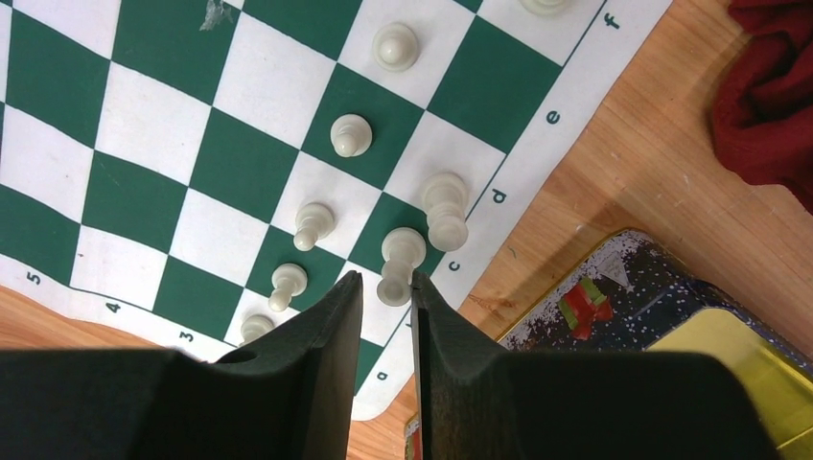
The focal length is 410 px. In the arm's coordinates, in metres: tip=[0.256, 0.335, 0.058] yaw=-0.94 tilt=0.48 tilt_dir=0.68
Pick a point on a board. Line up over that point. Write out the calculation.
Board: at (174, 101)
Spot straight below the gripper: (388, 260)
Gap right in the picture ~ -0.083 m
Gap up in the picture ~ 0.061 m
Picture right, in the arm's axes = (cos(yaw), sin(yaw)) = (cos(-0.94), sin(-0.94)) = (0.590, -0.808)
Picture up, in the arm's axes = (-sin(yaw), cos(yaw)) = (0.808, 0.590)
Move = gap right * picture right + gap up * picture up = -0.083 * (0.590, -0.808) + 0.061 * (0.808, 0.590) = (0.000, 0.103) m
Target = tip + move = (0.256, 0.335) + (0.000, 0.103) = (0.256, 0.438) m
Length of the move = sqrt(0.000**2 + 0.103**2) = 0.103 m
Already lined up (within 0.02 m)? 0.103 >= 0.02, so no
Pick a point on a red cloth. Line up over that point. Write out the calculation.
Red cloth: at (763, 104)
Spot straight below the gripper: (388, 260)
Gap right in the picture ~ 0.125 m
Gap up in the picture ~ 0.061 m
Picture right, in the arm's axes = (cos(yaw), sin(yaw)) = (cos(-0.94), sin(-0.94)) = (0.590, -0.808)
Picture up, in the arm's axes = (-sin(yaw), cos(yaw)) = (0.808, 0.590)
Move = gap right * picture right + gap up * picture up = 0.125 * (0.590, -0.808) + 0.061 * (0.808, 0.590) = (0.123, -0.065) m
Target = tip + move = (0.256, 0.335) + (0.123, -0.065) = (0.379, 0.270) m
Length of the move = sqrt(0.123**2 + (-0.065)**2) = 0.139 m
Already lined up (within 0.02 m)? 0.139 >= 0.02, so no
